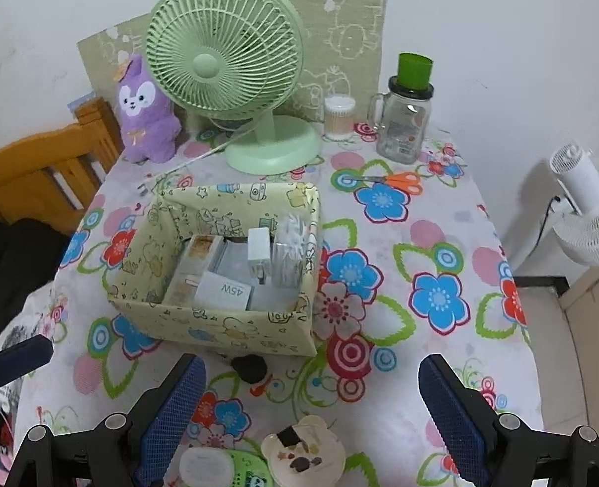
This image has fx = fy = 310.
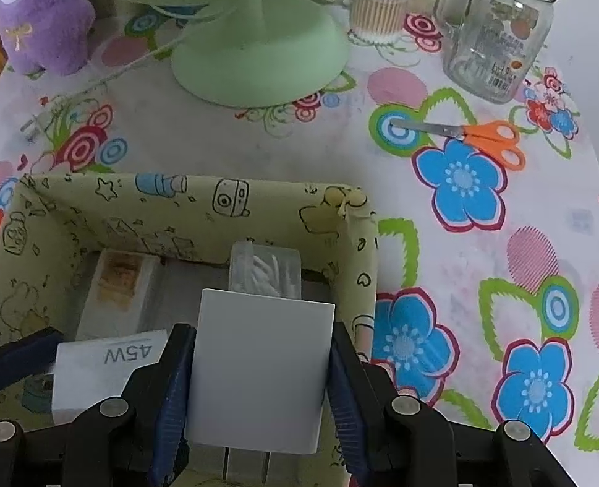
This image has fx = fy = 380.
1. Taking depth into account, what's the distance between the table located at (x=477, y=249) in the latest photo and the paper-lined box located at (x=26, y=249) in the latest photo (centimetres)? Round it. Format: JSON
{"answer_cm": 30}
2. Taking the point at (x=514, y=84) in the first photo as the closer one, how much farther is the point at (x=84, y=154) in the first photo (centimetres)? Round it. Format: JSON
{"answer_cm": 15}
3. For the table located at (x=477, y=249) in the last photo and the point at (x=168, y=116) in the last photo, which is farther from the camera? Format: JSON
{"answer": "point at (x=168, y=116) in the last photo"}
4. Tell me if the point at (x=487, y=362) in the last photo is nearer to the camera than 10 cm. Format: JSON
{"answer": false}
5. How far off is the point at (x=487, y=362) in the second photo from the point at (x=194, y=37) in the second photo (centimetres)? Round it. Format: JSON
{"answer_cm": 37}
